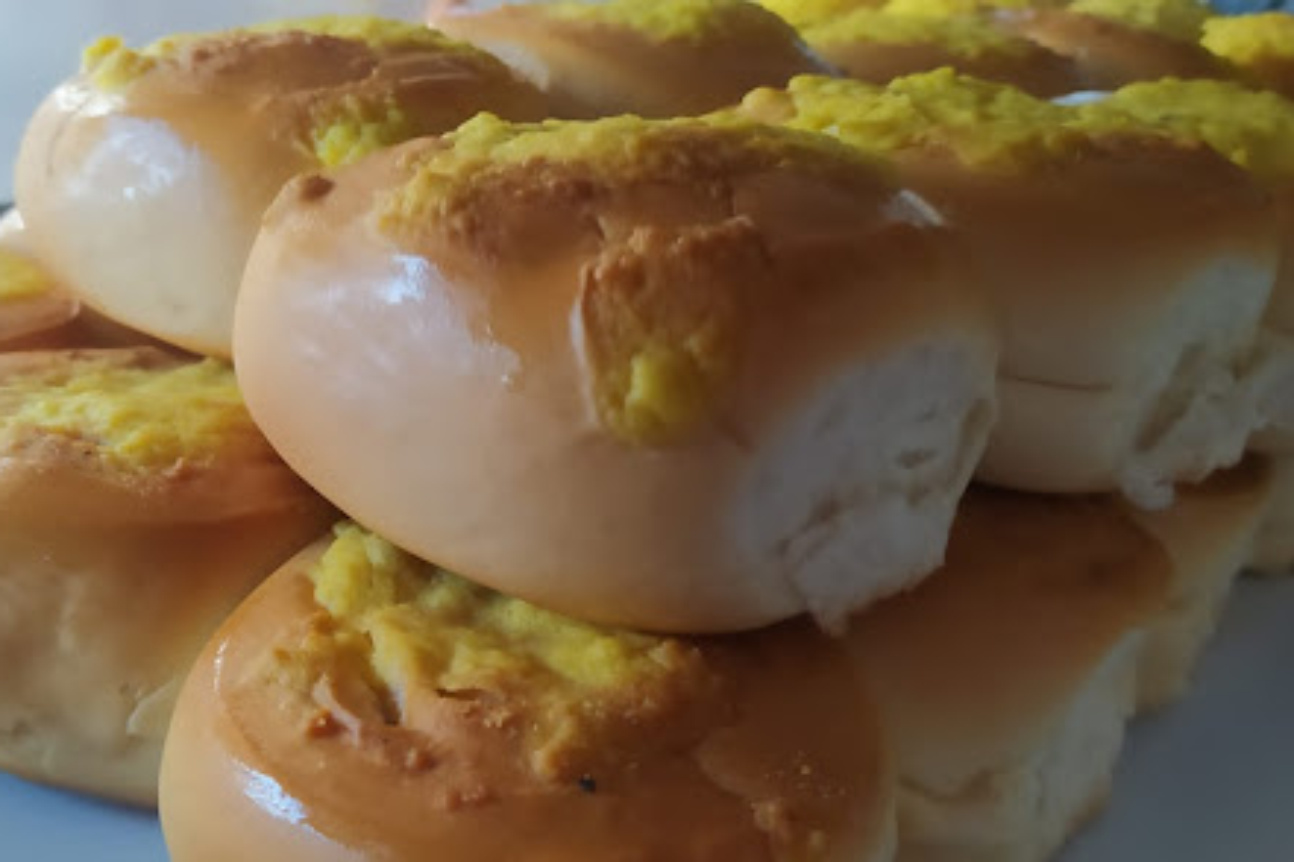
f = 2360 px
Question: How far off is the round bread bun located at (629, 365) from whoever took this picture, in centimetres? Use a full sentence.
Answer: The camera sees the round bread bun located at (629, 365) at a depth of 25.6 centimetres.

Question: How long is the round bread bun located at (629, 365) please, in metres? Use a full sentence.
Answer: Taking its longest dimension, the round bread bun located at (629, 365) measures about 0.085 metres.

